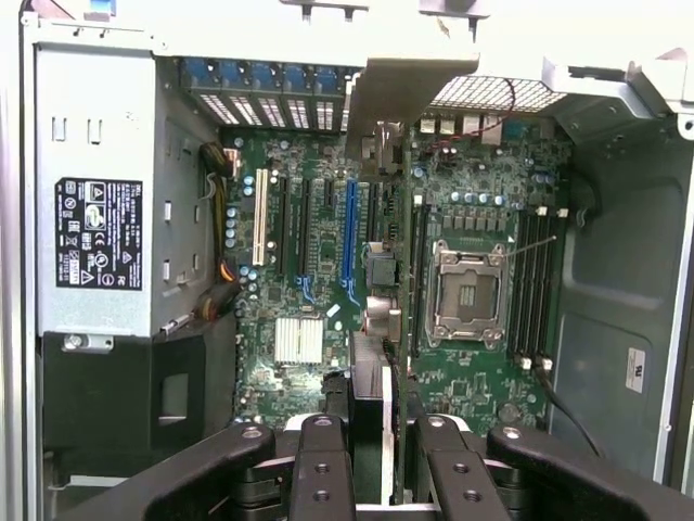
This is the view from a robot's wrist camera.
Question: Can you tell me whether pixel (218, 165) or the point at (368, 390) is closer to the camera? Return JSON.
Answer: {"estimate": "point at (368, 390)"}

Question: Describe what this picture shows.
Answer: A black gripper holds an upright circuit board or card over the inside of an open computer case, which has a green motherboard, a silver metal box with a black label on the left, and a grey panel on the right.

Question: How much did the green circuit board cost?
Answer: I can't tell its price from the photo.

